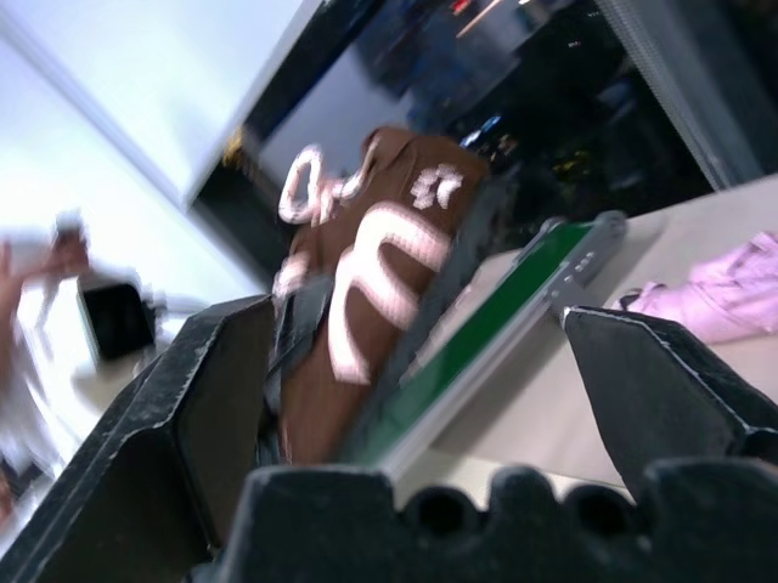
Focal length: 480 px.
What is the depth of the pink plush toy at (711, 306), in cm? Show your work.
Real size ≈ 6.0 cm
Edges: (694, 267), (727, 341)
Size in the image = sqrt((727 - 694)^2 + (341 - 267)^2) = 81 px
Depth = focal length * real size / size in the image = 480 * 6.0 / 81 = 35.6 cm
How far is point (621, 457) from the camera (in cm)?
8.4
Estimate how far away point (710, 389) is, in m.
0.065
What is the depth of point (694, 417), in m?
0.066
